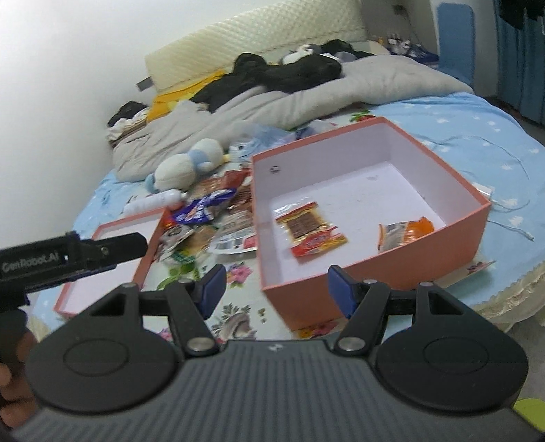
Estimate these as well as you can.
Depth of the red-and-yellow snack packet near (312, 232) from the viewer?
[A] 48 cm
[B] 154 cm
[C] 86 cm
A
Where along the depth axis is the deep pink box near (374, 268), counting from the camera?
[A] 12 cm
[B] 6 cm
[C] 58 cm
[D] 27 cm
D
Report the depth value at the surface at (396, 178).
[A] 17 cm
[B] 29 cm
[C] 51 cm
C
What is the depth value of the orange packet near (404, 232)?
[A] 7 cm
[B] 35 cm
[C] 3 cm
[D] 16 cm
B
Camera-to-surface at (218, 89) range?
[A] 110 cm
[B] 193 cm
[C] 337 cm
A
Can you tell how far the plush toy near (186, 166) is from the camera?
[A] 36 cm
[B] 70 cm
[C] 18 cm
B
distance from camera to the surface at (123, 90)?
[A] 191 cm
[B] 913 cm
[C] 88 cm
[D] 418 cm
A
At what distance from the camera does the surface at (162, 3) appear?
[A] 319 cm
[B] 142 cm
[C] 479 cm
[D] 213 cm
B
